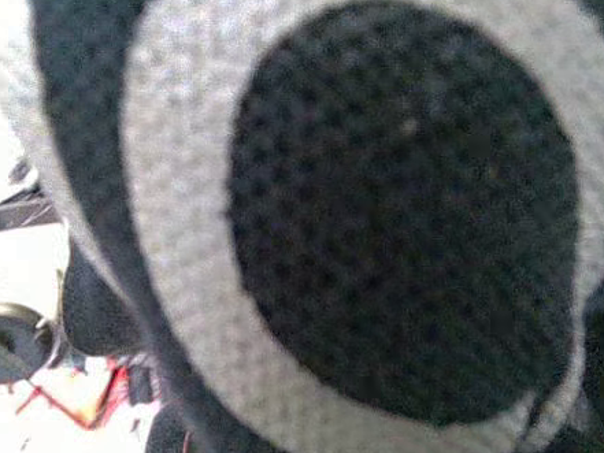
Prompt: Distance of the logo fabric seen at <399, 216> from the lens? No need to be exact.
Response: 0.06 m

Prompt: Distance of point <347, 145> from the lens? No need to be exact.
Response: 0.05 m

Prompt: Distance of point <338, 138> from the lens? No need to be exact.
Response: 0.05 m

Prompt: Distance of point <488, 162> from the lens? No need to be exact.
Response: 0.05 m

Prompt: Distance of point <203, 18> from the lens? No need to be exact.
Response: 0.05 m

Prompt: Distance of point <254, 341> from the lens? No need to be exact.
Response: 0.06 m

